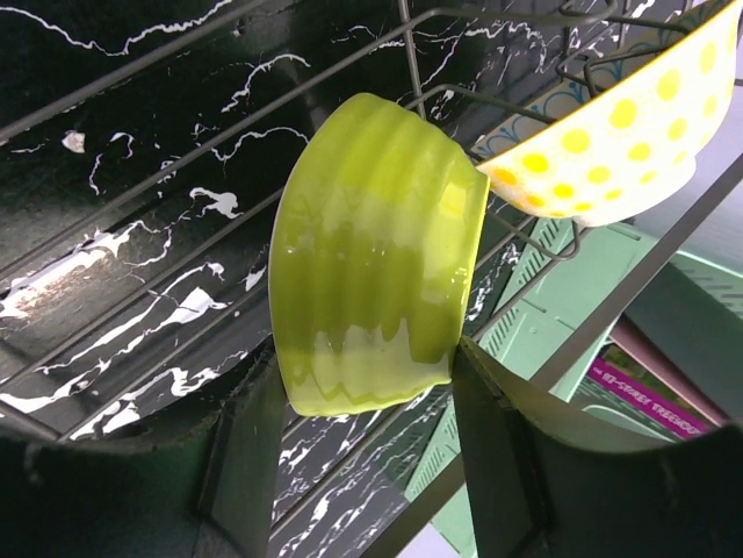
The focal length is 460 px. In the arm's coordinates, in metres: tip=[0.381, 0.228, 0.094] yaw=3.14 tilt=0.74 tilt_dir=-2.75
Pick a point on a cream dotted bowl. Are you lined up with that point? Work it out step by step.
Cream dotted bowl: pixel (618, 151)
Spot straight below the gripper: (370, 343)
Error right in the image ≈ 0.096 m
Error up in the image ≈ 0.048 m
Image right, in the arm's axes = (cos(yaw), sin(yaw)) = (cos(3.14), sin(3.14)) = (-1.000, 0.002)
Image up, in the arm's axes = (-sin(yaw), cos(yaw)) = (-0.002, -1.000)
Move = error right · image right + error up · image up = 0.096 · (-1.000, 0.002) + 0.048 · (-0.002, -1.000) = (-0.096, -0.048) m
Goal = tip + move = (0.381, 0.228) + (-0.096, -0.048) = (0.285, 0.180) m
Distance to move = √((-0.096)² + (-0.048)²) = 0.107 m
Lined up (within 0.02 m)? 0.107 ≥ 0.02, so no
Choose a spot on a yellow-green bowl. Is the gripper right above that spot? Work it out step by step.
Yellow-green bowl: pixel (377, 227)
Spot straight below the gripper: (370, 343)
Error right in the image ≈ -0.005 m
Error up in the image ≈ 0.049 m
Image right, in the arm's axes = (cos(yaw), sin(yaw)) = (cos(3.14), sin(3.14)) = (-1.000, 0.002)
Image up, in the arm's axes = (-sin(yaw), cos(yaw)) = (-0.002, -1.000)
Move = error right · image right + error up · image up = -0.005 · (-1.000, 0.002) + 0.049 · (-0.002, -1.000) = (0.005, -0.049) m
Goal = tip + move = (0.381, 0.228) + (0.005, -0.049) = (0.386, 0.179) m
Distance to move = √(0.005² + (-0.049)²) = 0.049 m
Lined up (within 0.02 m)? 0.049 ≥ 0.02, so no
